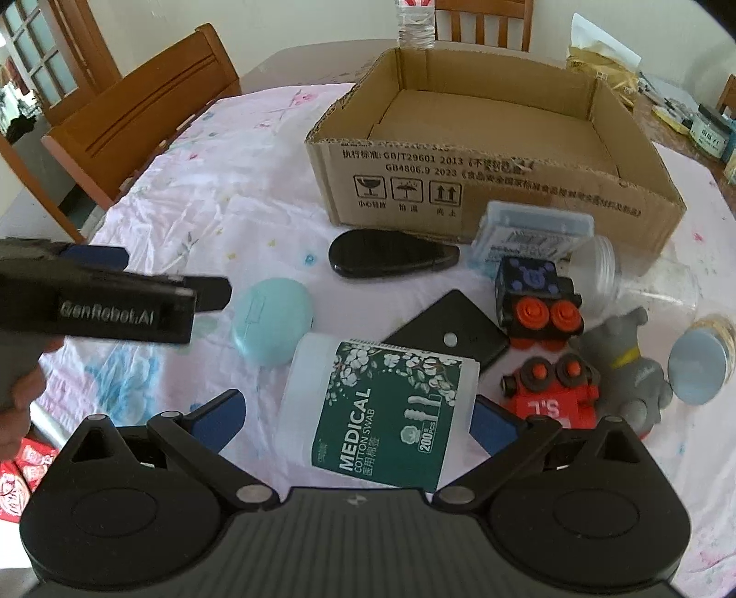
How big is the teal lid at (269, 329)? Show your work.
Real size ≈ 5.7 cm
Edges: (263, 366), (280, 277)
Apparent size = √((280 - 263)² + (366 - 277)²) = 91 px
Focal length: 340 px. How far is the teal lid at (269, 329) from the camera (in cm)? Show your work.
Distance from the camera = focal length · real size / apparent size = 340 · 5.7 / 91 = 21.3 cm
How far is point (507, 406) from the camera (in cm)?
15.7
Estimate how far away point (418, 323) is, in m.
0.197
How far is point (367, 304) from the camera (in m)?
0.217
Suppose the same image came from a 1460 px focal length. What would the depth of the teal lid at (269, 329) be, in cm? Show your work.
Distance from the camera = focal length · real size / apparent size = 1460 · 5.7 / 91 = 91.5 cm
